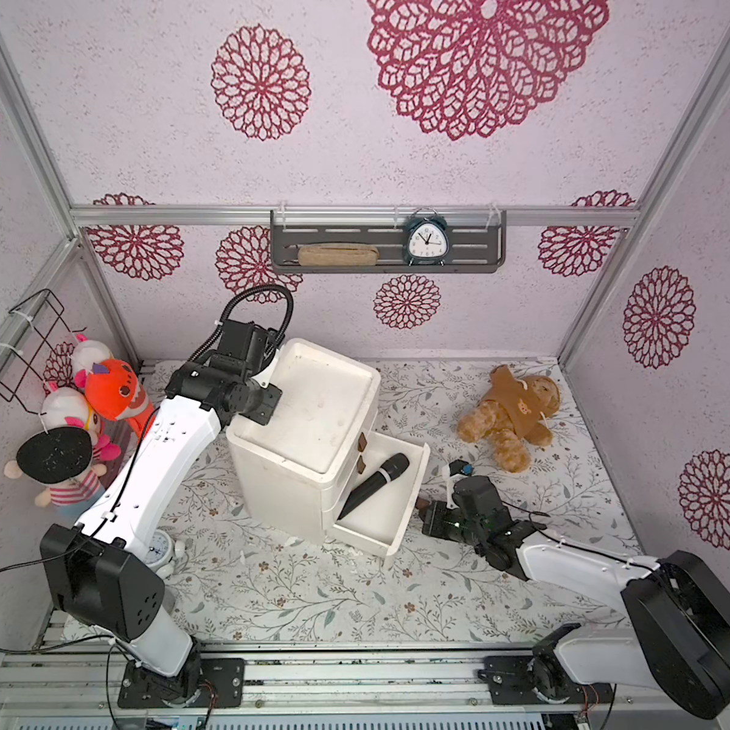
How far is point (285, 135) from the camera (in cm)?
84.4
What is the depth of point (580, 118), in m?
0.829
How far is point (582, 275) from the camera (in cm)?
109.3
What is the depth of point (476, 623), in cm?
82.0
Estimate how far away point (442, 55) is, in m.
0.753
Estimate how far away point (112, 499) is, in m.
0.457
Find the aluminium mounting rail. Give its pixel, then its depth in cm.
(15, 684), 76.6 cm
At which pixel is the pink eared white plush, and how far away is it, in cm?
(86, 353), 96.7 cm
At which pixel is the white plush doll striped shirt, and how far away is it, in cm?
(61, 406), 87.0 cm
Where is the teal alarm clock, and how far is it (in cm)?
(427, 239), 91.5 cm
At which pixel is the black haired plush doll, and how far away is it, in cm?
(59, 458), 78.0 cm
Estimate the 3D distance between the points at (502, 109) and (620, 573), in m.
0.785
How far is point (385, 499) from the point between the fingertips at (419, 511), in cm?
8.9
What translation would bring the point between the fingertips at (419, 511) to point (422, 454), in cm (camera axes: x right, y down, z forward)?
1.6, -11.1, 5.1
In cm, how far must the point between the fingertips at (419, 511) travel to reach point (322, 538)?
20.2
